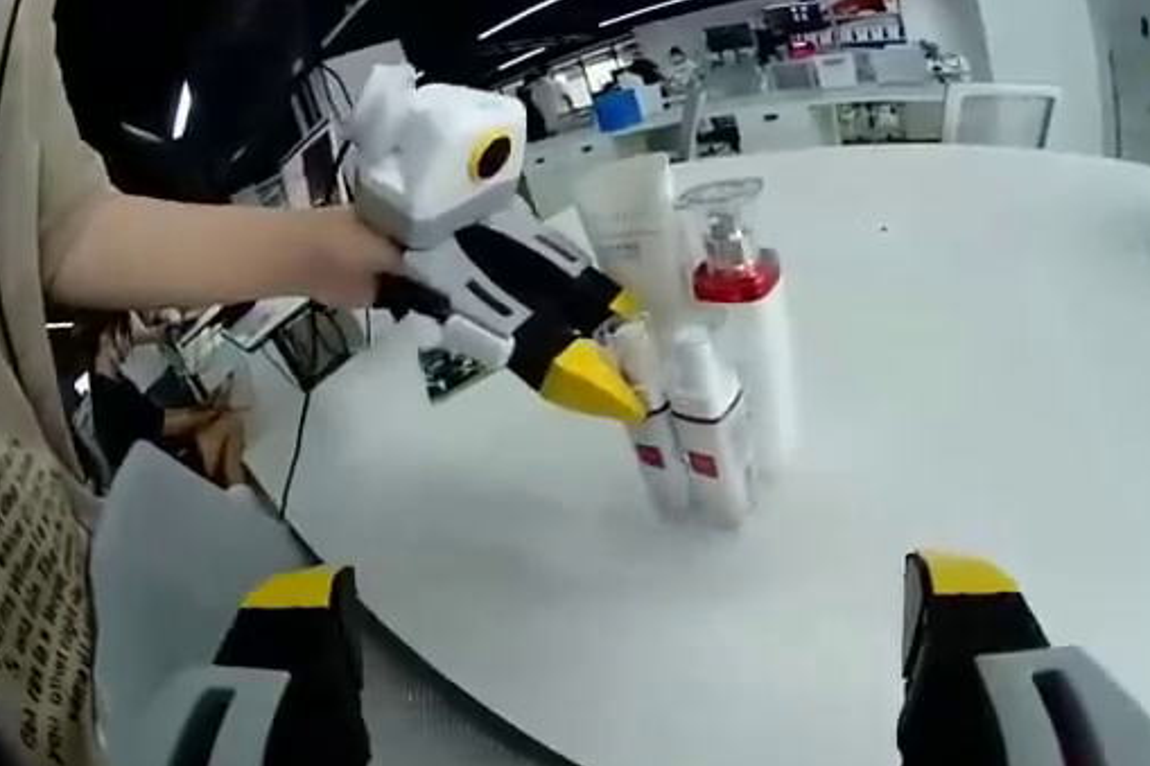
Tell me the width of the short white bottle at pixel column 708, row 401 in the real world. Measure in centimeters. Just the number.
3.6

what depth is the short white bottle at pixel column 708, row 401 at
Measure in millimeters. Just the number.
206

